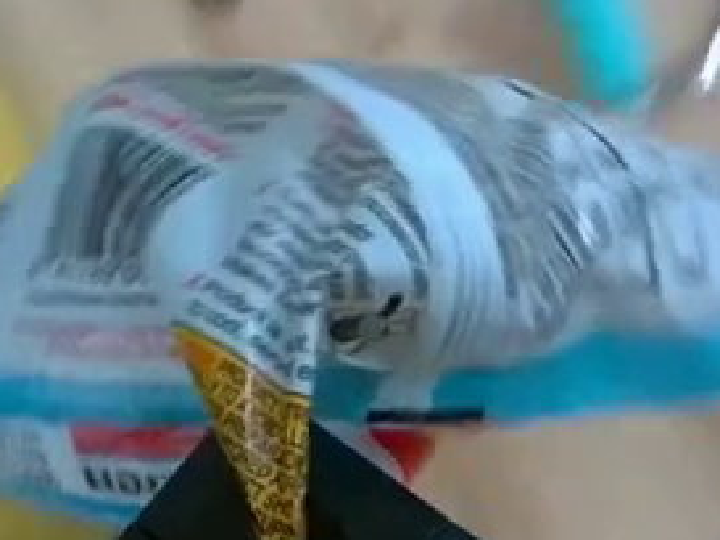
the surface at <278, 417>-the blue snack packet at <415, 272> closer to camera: surface at <278, 417>
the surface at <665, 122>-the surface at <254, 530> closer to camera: surface at <254, 530>
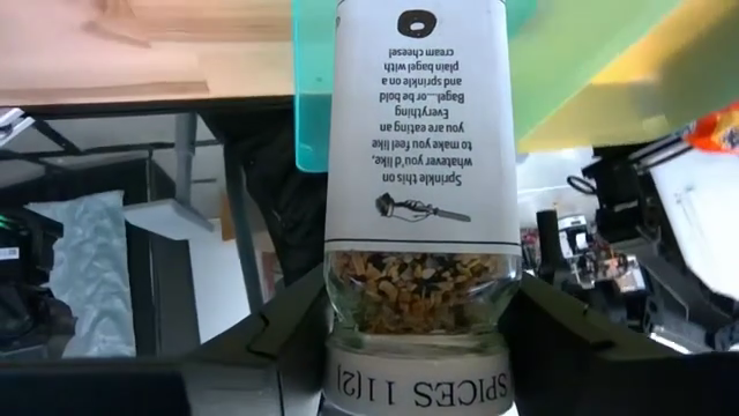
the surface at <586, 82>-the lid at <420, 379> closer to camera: lid at <420, 379>
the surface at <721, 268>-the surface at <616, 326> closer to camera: surface at <616, 326>
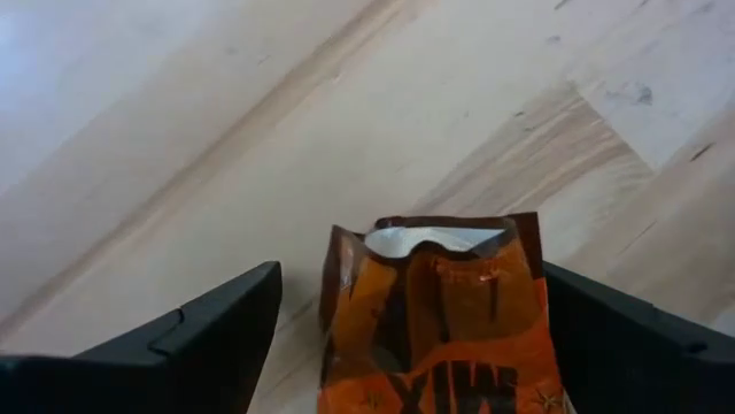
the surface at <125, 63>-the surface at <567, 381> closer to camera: surface at <567, 381>
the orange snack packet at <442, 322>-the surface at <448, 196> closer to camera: orange snack packet at <442, 322>
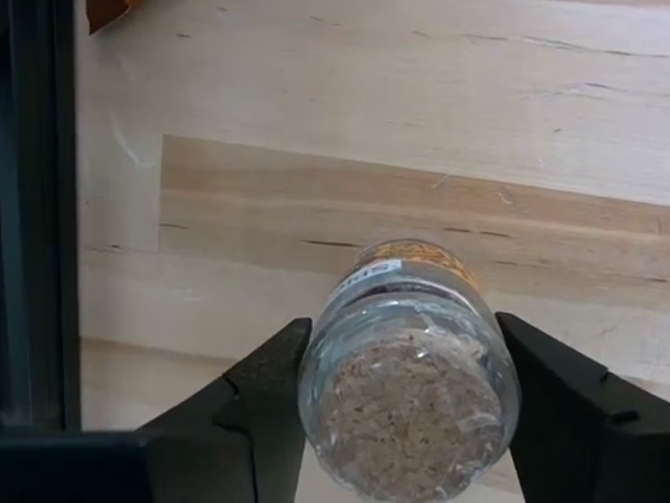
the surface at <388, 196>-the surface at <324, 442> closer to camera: surface at <324, 442>
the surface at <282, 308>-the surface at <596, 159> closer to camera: surface at <596, 159>
